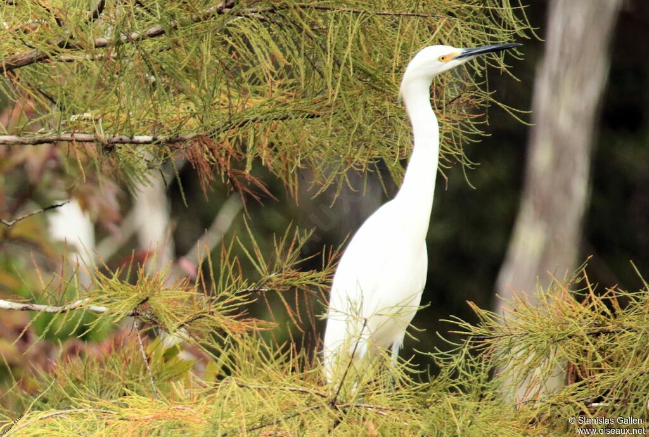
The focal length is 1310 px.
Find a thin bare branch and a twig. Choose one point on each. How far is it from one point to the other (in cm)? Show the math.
Thin bare branch: pixel (145, 359), depth ≈ 166.1 cm
Twig: pixel (373, 12), depth ≈ 153.5 cm
Difference across the image ≈ 50.8 cm
Depth difference = 166.1 − 153.5 = 12.6 cm
Distance = √(difference across the image² + depth difference²) = √(50.8² + 12.6²) = 52.3 cm
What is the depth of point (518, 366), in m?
1.584
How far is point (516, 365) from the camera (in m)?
1.559
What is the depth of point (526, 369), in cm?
155.9
